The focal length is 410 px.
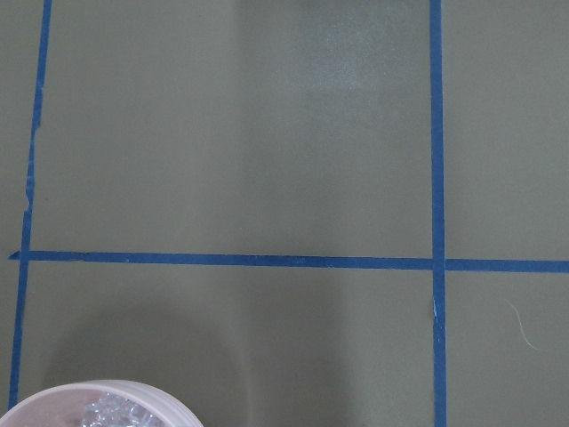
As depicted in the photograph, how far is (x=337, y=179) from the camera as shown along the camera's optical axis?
14.92 inches

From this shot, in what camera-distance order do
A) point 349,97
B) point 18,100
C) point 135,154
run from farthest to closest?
1. point 18,100
2. point 135,154
3. point 349,97

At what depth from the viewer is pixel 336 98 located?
0.386 meters

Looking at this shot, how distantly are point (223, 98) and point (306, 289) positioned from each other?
20.1 cm

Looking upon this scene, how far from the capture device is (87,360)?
39.8 cm

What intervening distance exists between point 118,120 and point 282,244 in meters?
0.210

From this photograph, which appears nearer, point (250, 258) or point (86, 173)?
point (250, 258)

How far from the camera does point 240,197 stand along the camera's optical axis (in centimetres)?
39.1

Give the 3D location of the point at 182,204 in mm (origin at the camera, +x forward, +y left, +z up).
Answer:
(399, 100, 8)

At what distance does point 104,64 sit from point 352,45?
25.4 centimetres

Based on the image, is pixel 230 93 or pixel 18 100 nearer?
pixel 230 93

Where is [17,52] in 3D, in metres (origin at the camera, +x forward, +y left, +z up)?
(0.444, 0.291, 0.174)

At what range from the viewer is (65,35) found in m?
0.437

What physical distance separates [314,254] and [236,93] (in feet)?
0.570

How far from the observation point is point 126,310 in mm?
397

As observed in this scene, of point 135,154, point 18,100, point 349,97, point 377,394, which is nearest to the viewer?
point 377,394

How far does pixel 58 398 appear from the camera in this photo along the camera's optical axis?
0.317 meters

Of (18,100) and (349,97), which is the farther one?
(18,100)

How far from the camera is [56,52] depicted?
0.437 m

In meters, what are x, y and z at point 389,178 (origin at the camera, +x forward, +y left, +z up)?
(0.372, -0.094, 0.031)

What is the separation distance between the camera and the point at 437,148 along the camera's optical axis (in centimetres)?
36.8

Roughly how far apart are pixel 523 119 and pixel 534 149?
2.8cm

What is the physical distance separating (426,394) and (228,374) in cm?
17.5
